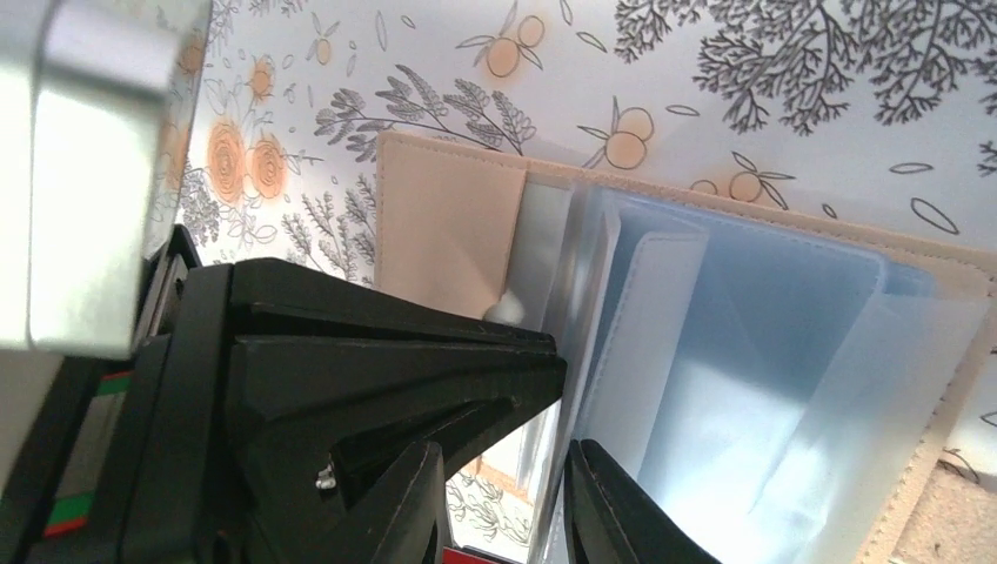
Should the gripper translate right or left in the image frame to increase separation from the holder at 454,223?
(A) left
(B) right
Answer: B
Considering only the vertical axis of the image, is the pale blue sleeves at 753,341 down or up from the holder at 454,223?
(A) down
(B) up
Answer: A
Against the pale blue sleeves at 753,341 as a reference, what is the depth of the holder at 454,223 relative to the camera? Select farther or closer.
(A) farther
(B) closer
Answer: A
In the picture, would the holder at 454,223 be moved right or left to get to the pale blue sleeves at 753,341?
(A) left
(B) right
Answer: B
